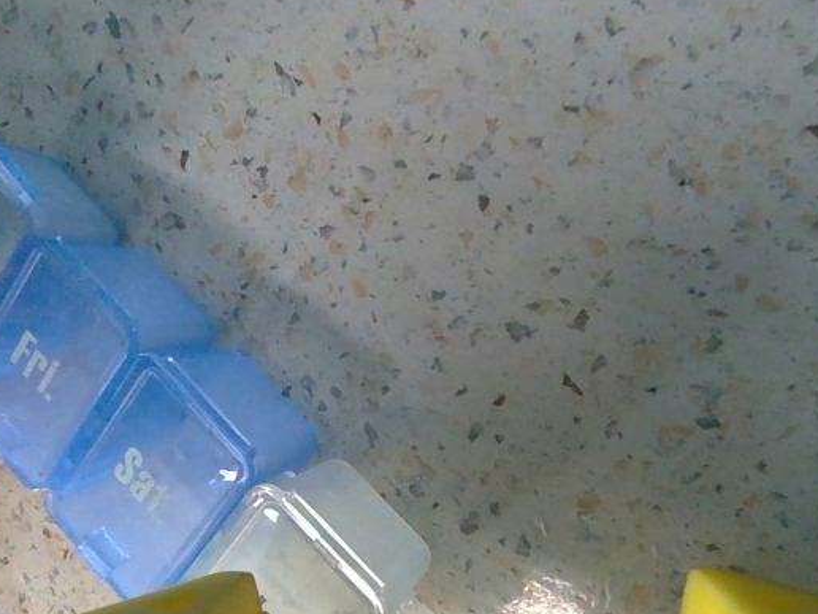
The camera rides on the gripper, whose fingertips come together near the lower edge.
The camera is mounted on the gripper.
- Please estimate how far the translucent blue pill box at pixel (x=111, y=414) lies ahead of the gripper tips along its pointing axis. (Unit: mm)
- Looks like 19 mm.
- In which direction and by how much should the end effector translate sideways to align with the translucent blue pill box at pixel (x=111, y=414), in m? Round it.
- 0.06 m to the left.
